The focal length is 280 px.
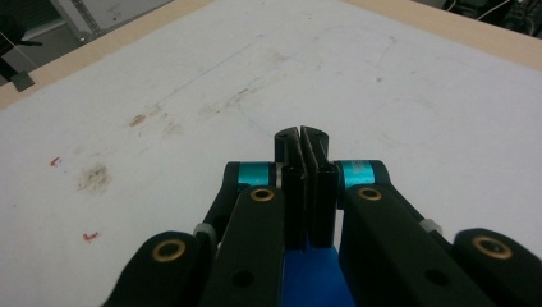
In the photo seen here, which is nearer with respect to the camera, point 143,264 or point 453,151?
point 143,264

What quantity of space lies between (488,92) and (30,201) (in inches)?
15.39

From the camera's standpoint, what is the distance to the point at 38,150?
26.3 centimetres

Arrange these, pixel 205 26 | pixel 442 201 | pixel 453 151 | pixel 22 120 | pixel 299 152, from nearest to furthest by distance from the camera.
pixel 299 152
pixel 442 201
pixel 453 151
pixel 22 120
pixel 205 26

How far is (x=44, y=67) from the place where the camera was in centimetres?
38.9

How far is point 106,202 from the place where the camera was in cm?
21.7

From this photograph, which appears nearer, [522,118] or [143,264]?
[143,264]

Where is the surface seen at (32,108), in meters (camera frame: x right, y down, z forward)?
(-0.263, -0.050, 0.304)

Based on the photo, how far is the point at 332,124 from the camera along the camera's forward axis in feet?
0.761

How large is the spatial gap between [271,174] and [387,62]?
23.0 cm

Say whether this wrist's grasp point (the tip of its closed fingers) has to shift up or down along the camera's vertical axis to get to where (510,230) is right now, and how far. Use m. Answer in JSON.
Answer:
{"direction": "down", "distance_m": 0.040}

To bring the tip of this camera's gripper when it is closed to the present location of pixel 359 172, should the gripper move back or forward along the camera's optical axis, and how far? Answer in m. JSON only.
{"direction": "back", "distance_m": 0.023}

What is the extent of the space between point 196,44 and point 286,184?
30.2 centimetres

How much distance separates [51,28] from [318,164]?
2109 millimetres

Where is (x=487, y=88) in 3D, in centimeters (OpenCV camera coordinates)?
(18.3, -5.4, 23.2)

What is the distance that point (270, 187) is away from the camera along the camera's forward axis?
78mm

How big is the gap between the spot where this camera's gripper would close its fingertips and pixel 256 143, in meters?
0.121

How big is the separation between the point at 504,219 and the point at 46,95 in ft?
1.438

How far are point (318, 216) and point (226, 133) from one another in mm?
166

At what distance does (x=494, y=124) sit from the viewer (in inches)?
8.28

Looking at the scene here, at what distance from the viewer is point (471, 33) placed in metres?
0.278

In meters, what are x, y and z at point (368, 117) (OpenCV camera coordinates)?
(0.082, -0.030, 0.232)

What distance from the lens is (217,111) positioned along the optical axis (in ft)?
0.854

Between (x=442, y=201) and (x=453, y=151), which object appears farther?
(x=453, y=151)

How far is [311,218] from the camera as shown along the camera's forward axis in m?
0.091

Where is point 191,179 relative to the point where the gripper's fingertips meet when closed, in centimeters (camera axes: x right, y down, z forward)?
(-7.1, 1.4, 10.6)

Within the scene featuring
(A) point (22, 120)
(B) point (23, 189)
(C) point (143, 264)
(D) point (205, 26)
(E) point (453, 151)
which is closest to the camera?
(C) point (143, 264)
